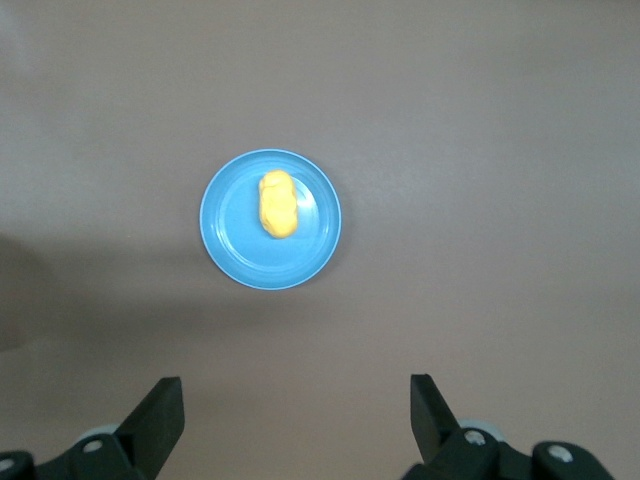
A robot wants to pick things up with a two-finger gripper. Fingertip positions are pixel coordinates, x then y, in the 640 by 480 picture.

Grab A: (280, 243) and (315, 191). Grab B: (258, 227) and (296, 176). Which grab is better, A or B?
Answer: B

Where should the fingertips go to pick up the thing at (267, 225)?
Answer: [[254, 204], [303, 204]]

